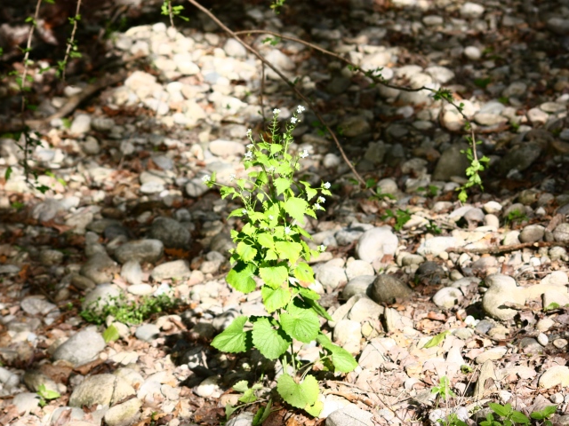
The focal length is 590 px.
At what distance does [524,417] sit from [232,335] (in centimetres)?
128

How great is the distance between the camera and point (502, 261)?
3.54 meters

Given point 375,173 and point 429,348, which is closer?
point 429,348

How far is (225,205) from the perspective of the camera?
4.97 m

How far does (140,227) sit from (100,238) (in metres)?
0.32

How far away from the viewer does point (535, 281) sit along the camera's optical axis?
3247mm

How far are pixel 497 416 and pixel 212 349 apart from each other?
1.71 m

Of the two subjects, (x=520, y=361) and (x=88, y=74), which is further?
(x=88, y=74)

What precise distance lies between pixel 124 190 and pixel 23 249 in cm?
99

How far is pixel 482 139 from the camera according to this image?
4988 millimetres

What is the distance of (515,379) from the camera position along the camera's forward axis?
2610 mm

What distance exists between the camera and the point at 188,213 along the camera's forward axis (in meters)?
4.89

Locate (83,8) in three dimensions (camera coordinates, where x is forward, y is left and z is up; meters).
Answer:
(6.51, 2.22, 2.26)

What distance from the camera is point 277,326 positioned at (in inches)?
107

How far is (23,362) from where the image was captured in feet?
11.8

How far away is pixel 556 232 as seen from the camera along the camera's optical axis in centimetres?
353

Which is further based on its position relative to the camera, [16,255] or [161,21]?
[161,21]

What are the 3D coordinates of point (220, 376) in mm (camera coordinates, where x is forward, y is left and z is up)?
(3221, 347, -896)

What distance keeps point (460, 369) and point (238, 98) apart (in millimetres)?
3964

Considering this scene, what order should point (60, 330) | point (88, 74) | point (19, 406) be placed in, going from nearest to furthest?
point (19, 406) → point (60, 330) → point (88, 74)

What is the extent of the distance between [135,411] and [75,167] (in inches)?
114

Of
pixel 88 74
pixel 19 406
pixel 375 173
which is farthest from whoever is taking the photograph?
pixel 88 74

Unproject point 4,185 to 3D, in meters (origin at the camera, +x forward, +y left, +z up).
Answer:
(5.06, 2.41, 0.23)
